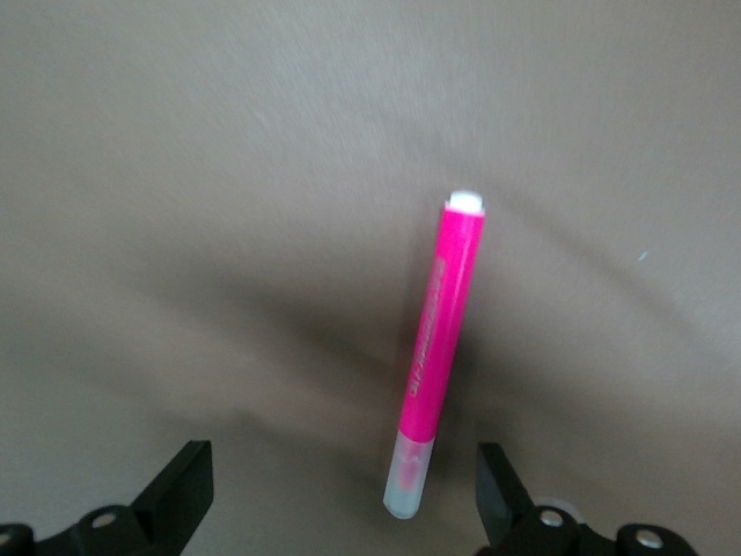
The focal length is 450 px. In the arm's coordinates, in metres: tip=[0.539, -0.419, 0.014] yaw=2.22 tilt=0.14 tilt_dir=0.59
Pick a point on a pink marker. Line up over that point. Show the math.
Pink marker: pixel (461, 225)
Going straight down, the gripper lands at: (349, 425)
Error right in the image: about 0.040 m
Error up in the image: about 0.083 m
Image right, in the arm's axes = (cos(yaw), sin(yaw)) = (cos(2.22), sin(2.22)) = (-0.605, 0.797)
Image up, in the arm's axes = (-sin(yaw), cos(yaw)) = (-0.797, -0.605)
Move = error right * image right + error up * image up = 0.040 * (-0.605, 0.797) + 0.083 * (-0.797, -0.605) = (-0.090, -0.018) m
New position = tip + move = (0.539, -0.419) + (-0.090, -0.018) = (0.449, -0.437) m
Length of the move = sqrt((-0.090)^2 + (-0.018)^2) = 0.092 m
Lined up to begin with (within 0.02 m)? 0.092 >= 0.02, so no
